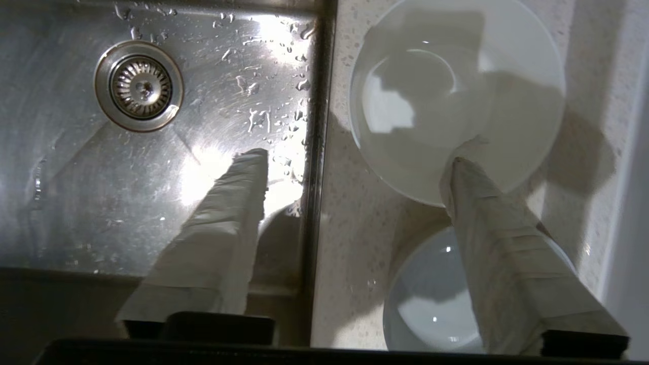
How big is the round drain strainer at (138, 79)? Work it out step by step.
True size ≈ 12.1 cm
Edges: (138, 41), (138, 131)
Apparent size = 131 - 41 = 90 px
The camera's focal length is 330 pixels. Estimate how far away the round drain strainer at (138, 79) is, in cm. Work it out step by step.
Distance = focal length * true size / apparent size = 330 * 12.1 / 90 = 44.4 cm
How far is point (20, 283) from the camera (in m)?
0.46
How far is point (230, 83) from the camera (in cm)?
44.5
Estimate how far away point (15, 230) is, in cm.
45.9
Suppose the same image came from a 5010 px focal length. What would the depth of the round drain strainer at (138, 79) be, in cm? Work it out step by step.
Distance = focal length * true size / apparent size = 5010 * 12.1 / 90 = 673.6 cm
